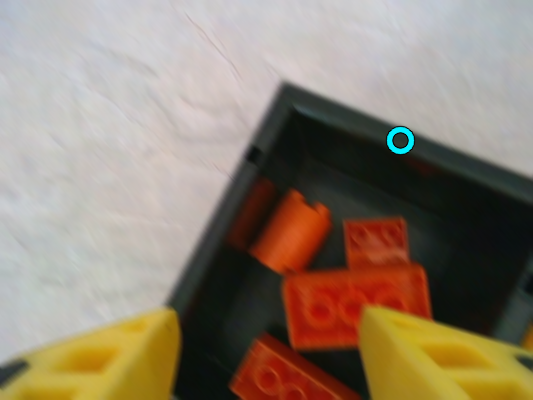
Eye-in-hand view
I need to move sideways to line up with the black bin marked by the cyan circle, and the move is 5.1 centimeters right.
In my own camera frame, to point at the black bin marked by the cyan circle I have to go up.
